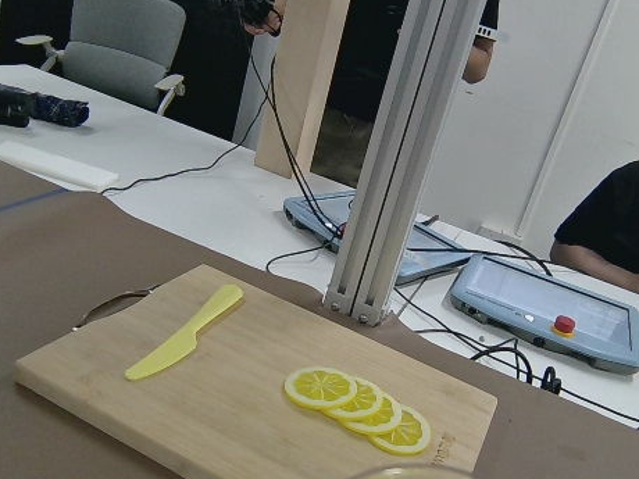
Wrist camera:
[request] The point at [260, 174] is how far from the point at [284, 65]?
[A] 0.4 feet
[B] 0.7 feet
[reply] B
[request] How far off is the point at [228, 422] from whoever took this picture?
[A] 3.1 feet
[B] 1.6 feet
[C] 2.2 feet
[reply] B
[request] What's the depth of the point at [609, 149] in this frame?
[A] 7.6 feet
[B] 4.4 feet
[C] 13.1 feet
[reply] A
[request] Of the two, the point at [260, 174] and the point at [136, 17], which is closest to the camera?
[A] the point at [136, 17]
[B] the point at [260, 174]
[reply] B
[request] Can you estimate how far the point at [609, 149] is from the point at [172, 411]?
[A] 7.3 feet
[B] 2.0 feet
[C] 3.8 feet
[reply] A
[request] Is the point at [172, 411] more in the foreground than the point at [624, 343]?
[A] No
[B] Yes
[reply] B
